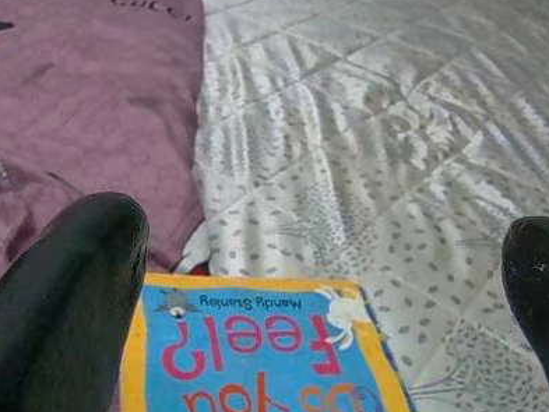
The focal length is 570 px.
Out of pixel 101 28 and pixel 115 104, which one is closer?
pixel 115 104

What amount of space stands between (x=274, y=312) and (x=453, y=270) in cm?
15.4

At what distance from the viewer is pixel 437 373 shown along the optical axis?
363 mm

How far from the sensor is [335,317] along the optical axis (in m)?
0.377

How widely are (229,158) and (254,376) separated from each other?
23.5 cm

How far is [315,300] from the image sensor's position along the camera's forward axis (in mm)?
384

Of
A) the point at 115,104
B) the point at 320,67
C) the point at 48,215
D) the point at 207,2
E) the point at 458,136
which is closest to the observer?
the point at 48,215

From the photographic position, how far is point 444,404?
0.347 meters

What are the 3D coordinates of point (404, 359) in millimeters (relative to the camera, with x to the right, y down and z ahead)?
(85, 100, 370)

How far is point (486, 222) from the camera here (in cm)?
48.2

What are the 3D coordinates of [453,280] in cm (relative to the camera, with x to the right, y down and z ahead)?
(13.5, 5.6, 42.7)

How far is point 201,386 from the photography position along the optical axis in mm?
312

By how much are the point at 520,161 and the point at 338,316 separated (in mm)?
298

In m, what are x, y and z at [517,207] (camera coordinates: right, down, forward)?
(0.218, 0.001, 0.503)

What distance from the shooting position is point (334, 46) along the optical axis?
71.9cm

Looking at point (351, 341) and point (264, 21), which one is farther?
point (264, 21)

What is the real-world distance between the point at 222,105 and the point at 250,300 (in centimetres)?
27.1

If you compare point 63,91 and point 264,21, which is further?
point 264,21

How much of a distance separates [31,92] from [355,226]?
12.51 inches

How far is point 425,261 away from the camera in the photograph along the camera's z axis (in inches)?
17.23

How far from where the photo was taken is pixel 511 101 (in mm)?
658

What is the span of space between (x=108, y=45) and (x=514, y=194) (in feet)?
1.441

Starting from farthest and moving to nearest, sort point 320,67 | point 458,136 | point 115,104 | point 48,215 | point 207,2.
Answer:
point 207,2, point 320,67, point 458,136, point 115,104, point 48,215
